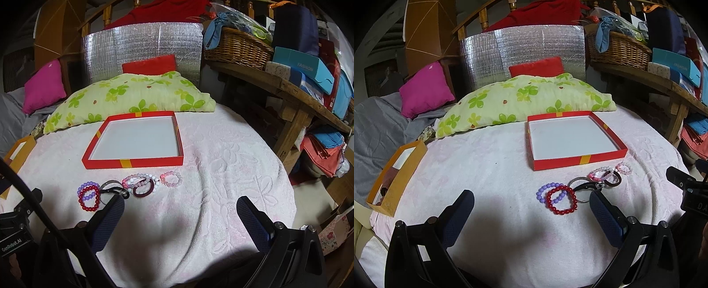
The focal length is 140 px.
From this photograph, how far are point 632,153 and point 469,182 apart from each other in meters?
0.473

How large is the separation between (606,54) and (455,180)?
97.3 cm

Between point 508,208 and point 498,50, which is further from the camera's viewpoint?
point 498,50

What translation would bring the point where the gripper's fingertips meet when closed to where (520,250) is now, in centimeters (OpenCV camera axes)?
(-1.7, 13.5, 5.9)

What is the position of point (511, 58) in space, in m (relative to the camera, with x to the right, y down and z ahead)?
(-0.153, -0.747, 0.886)

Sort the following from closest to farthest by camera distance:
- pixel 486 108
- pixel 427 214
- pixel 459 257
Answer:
pixel 459 257
pixel 427 214
pixel 486 108

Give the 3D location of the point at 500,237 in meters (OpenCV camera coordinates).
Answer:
(-0.056, 0.157, 0.209)

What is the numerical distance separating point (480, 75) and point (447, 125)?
0.669 m

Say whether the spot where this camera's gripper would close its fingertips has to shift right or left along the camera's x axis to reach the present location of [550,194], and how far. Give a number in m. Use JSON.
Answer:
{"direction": "right", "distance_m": 0.038}

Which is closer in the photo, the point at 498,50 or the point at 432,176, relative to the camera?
the point at 432,176

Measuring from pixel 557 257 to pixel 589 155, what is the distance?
0.235 meters

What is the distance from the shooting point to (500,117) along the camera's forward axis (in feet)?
1.779

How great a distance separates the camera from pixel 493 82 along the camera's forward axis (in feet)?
3.304

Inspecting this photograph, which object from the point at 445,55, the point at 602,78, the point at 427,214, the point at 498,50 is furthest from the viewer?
the point at 602,78

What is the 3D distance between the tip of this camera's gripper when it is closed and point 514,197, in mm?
164

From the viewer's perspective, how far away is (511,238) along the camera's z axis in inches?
8.20

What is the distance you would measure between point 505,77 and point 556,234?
1.122m

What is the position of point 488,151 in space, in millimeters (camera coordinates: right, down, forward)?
(-133, -2, 419)

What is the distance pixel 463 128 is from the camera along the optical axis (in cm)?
54.5

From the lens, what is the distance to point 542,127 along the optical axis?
0.484 m

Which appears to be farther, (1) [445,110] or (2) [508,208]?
(1) [445,110]

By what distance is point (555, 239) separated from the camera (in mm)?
200

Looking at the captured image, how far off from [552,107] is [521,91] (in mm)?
155

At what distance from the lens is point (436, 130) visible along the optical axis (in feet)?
1.832

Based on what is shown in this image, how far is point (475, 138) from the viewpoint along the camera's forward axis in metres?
0.498

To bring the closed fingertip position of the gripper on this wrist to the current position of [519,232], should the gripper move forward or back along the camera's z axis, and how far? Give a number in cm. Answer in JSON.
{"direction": "forward", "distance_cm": 8.5}

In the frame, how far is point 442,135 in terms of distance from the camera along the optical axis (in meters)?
0.538
